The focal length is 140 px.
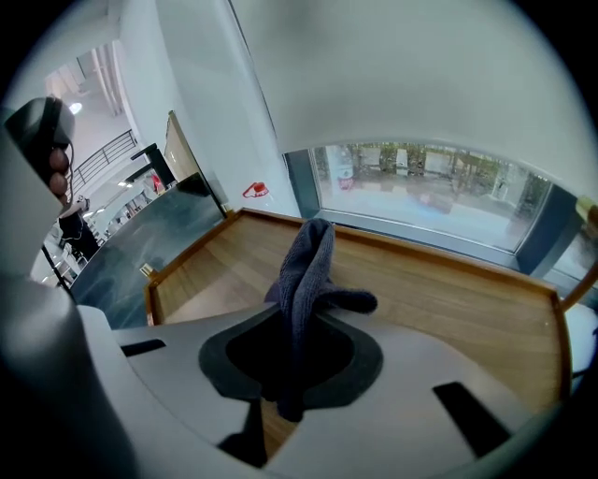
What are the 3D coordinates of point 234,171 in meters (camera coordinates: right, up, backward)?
(-0.175, 0.174, -0.347)

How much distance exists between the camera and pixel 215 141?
281 mm

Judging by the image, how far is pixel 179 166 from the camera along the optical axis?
43.6cm

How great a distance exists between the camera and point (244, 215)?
0.338 metres

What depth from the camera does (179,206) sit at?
0.854 ft

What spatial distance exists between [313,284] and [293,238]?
14.7 centimetres

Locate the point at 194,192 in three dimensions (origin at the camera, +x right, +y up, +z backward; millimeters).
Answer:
(-245, 101, -280)

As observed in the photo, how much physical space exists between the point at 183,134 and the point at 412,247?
1.844ft

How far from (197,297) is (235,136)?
0.391m

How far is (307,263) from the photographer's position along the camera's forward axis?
10.5cm

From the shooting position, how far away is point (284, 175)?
0.488 meters

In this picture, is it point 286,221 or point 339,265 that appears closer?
point 339,265

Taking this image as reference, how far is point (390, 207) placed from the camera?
631mm

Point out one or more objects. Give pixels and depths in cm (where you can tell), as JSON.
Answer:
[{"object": "dark grey cloth", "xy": [305, 262], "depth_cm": 10.5}, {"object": "window", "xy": [420, 193]}]

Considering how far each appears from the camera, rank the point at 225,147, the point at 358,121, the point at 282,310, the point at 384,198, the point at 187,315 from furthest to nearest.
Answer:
the point at 384,198, the point at 225,147, the point at 358,121, the point at 187,315, the point at 282,310

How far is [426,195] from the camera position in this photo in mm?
538

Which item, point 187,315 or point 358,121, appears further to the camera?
point 358,121

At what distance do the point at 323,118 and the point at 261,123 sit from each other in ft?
0.682
